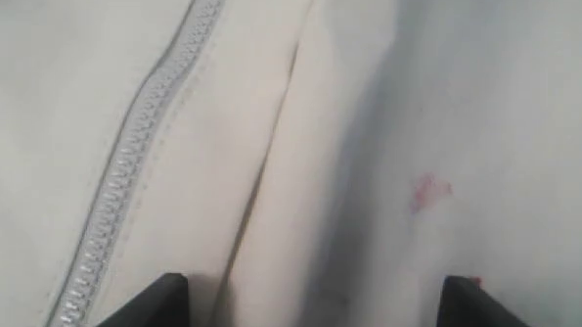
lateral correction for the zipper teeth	left 2.3in
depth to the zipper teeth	4.9in
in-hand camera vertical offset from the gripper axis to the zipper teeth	up 0.3in
